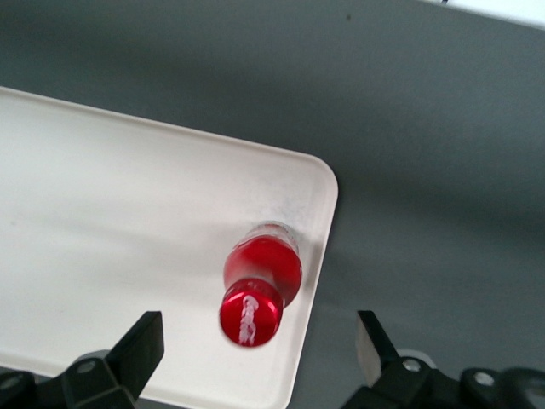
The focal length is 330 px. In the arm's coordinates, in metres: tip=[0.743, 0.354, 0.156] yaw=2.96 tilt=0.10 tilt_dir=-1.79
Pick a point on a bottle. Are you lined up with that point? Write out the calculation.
Bottle: pixel (260, 296)
Spot straight below the gripper: (255, 317)
Offset right in the image: about 0.003 m
Offset up in the image: about 0.013 m
Image right, in the arm's axes = (cos(yaw), sin(yaw)) = (cos(2.96), sin(2.96)) = (-0.984, 0.181)
Image up, in the arm's axes = (-sin(yaw), cos(yaw)) = (-0.181, -0.984)
Move = offset right * image right + offset up * image up = 0.003 * (-0.984, 0.181) + 0.013 * (-0.181, -0.984) = (-0.005, -0.012) m
New position = tip + move = (0.743, 0.354) + (-0.005, -0.012) = (0.738, 0.342) m
Distance to move = sqrt((-0.005)^2 + (-0.012)^2) = 0.013 m
Lined up (within 0.02 m)? 0.013 < 0.02, so yes
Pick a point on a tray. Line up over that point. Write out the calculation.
Tray: pixel (125, 210)
Spot straight below the gripper: (255, 317)
Offset right in the image: about -0.140 m
Offset up in the image: about 0.046 m
Image right, in the arm's axes = (cos(yaw), sin(yaw)) = (cos(2.96), sin(2.96)) = (-0.984, 0.181)
Image up, in the arm's axes = (-sin(yaw), cos(yaw)) = (-0.181, -0.984)
Move = offset right * image right + offset up * image up = -0.140 * (-0.984, 0.181) + 0.046 * (-0.181, -0.984) = (0.129, -0.071) m
New position = tip + move = (0.743, 0.354) + (0.129, -0.071) = (0.872, 0.283) m
Distance to move = sqrt(0.129^2 + (-0.071)^2) = 0.147 m
Lined up to begin with (within 0.02 m)? 0.147 >= 0.02, so no
